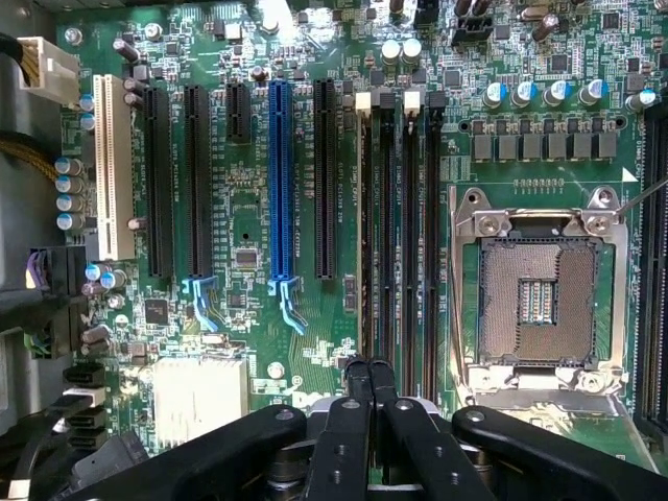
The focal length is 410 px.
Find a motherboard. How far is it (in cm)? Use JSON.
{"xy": [316, 183], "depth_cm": 19.0}
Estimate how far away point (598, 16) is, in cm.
17.7
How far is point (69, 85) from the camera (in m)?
0.196
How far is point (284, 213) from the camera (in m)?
0.190
